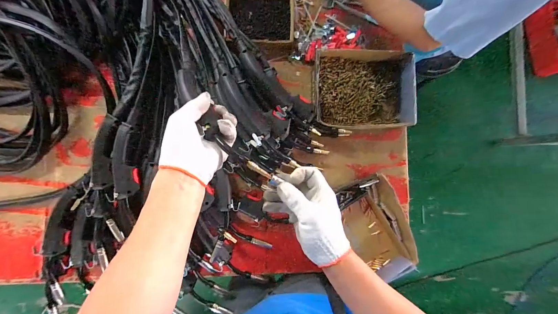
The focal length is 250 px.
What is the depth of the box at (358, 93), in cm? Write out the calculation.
Endpoints: (313, 88), (416, 89)
Actual size: about 26.2 cm
Size in the image = sqrt((416 - 313)^2 + (89 - 88)^2) = 103 px
Depth = focal length * actual size / size in the image = 250 * 26.2 / 103 = 63.6 cm
